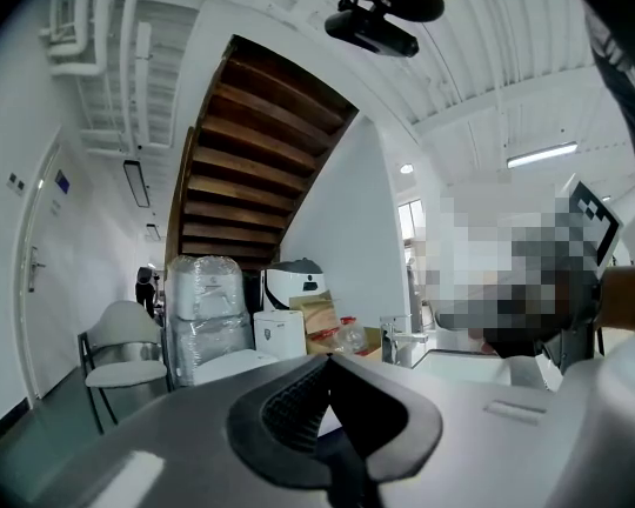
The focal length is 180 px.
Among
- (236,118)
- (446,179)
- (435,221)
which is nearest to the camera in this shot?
(236,118)

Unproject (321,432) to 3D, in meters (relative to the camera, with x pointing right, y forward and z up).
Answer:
(0.003, 0.228, -0.314)

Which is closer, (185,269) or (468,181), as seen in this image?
(185,269)

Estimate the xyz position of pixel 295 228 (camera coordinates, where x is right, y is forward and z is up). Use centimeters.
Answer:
(-27.3, 221.9, 31.8)

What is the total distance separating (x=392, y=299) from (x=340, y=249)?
66.7 centimetres

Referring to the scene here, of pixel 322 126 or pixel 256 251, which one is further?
pixel 256 251

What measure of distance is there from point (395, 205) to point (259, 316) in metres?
1.35

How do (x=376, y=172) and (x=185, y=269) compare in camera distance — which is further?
(x=376, y=172)

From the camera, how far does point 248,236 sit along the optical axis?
2199 millimetres

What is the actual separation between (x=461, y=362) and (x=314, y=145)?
2037 mm

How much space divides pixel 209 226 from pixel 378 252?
6.061ft

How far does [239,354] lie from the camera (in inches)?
38.10

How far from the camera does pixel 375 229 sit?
1.43 metres

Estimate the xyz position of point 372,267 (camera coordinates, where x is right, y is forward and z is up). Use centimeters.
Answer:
(45.2, 142.2, -11.0)

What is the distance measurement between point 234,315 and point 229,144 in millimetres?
1460

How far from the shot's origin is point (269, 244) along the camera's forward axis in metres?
2.42

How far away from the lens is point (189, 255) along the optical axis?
1.96m

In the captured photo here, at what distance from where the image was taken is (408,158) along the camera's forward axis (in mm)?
1987

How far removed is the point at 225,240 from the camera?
2.10 metres

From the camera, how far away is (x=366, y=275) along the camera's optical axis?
4.772 feet

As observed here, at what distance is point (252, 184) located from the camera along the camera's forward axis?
70.82 inches

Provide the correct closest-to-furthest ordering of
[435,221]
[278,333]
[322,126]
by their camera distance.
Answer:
[278,333] < [322,126] < [435,221]

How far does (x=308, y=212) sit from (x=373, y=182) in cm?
83.8
